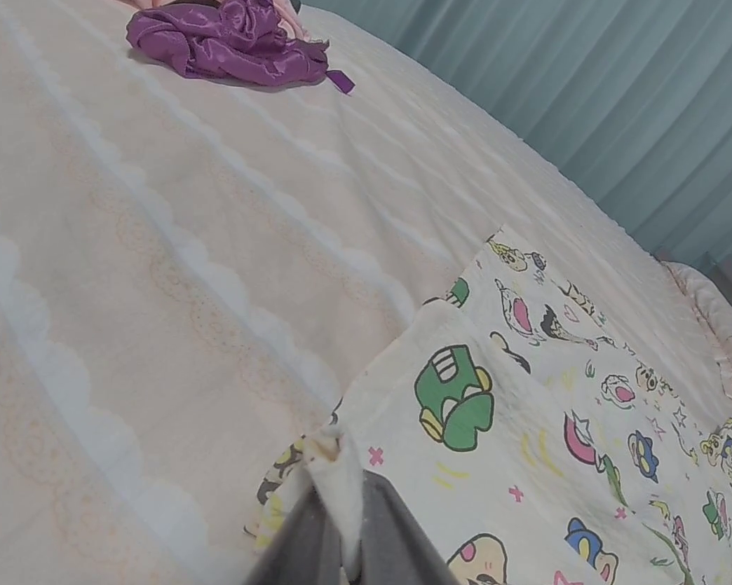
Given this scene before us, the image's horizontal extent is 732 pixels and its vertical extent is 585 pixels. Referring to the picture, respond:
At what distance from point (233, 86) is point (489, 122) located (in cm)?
90.1

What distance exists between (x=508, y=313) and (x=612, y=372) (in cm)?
13.8

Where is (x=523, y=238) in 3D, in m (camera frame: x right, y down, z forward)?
(0.178, -0.061, 0.394)

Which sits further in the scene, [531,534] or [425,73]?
[425,73]

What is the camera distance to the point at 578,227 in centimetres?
63.2

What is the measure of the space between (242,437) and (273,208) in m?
0.137

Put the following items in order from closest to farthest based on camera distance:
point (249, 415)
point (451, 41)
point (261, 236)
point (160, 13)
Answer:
point (249, 415), point (261, 236), point (160, 13), point (451, 41)

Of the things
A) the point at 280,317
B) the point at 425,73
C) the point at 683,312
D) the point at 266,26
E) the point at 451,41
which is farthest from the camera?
the point at 451,41

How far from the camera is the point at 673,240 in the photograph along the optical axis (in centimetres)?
130.7

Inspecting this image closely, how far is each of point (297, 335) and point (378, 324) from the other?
4.6cm

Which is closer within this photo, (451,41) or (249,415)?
(249,415)

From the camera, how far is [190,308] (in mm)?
139

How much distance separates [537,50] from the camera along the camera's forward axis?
1205mm

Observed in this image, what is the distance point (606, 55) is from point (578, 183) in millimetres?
534

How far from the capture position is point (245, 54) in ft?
1.000

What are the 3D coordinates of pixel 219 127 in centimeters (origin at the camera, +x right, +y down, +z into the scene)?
(-10.7, -12.2, 24.2)

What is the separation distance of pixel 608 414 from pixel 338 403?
231mm

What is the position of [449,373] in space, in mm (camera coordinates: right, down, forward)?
(39, 38, 168)

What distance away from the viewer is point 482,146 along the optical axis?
2.129 ft

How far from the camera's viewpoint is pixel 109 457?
0.294ft

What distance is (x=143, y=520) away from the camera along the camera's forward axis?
84 mm

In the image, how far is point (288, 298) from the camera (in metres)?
0.170

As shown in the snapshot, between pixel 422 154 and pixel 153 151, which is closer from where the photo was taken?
pixel 153 151
